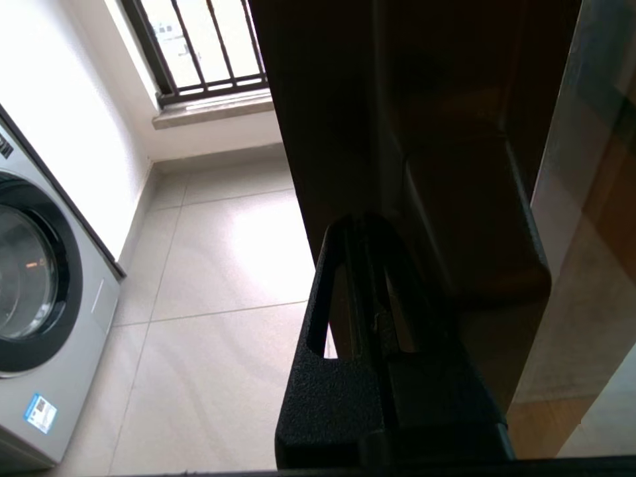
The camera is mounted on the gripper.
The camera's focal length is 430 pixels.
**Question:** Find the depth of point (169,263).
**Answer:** 1.66 m from the camera.

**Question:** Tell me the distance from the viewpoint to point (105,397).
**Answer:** Looks like 1.31 m.

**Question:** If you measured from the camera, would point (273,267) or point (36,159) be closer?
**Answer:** Point (36,159) is closer to the camera.

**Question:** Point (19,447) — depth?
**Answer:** It's 1.06 m away.

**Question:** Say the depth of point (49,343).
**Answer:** Close to 1.14 m.

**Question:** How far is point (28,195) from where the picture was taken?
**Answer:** I'd estimate 1.15 m.

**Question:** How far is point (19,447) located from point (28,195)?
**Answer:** Looks like 0.64 m.

